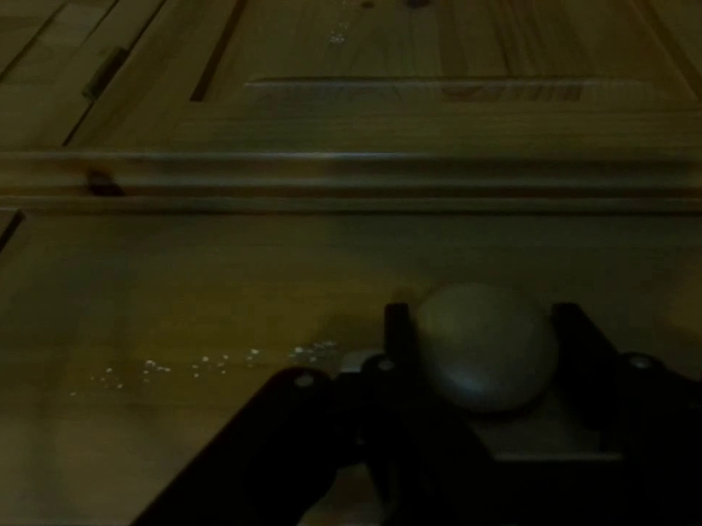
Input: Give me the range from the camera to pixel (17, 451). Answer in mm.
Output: 170mm.
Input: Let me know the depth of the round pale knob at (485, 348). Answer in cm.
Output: 16.0cm.
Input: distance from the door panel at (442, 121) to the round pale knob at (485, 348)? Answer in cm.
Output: 15.0cm.
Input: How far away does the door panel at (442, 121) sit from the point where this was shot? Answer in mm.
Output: 273mm.
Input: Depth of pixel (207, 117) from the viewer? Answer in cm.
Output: 28.7cm.
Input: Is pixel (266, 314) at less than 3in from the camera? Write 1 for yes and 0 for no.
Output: 0
